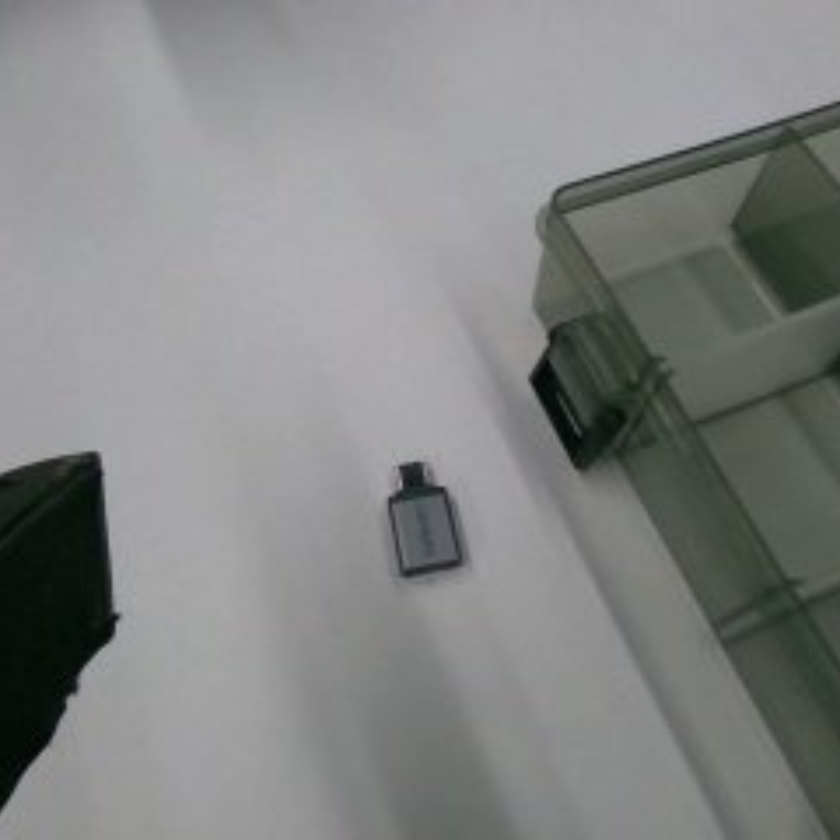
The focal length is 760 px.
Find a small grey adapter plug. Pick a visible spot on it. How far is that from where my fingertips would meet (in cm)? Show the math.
Where the fingertips would meet: pixel (461, 464), depth ≈ 11.2 cm
Small grey adapter plug: pixel (425, 530), depth ≈ 17.4 cm
Forward = object depth - fingertip depth = 17.4 - 11.2 = 6.2 cm
Right of the fingertips ≈ -0.3 cm
Down from the fingertips ≈ 1.9 cm
Total distance = sqrt(forward^2 + right^2 + down^2) = sqrt(6.2^2 + (-0.3)^2 + 1.9^2) = 6.5 cm
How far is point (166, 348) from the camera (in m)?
0.205
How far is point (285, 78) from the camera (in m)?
0.251
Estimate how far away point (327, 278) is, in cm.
21.4
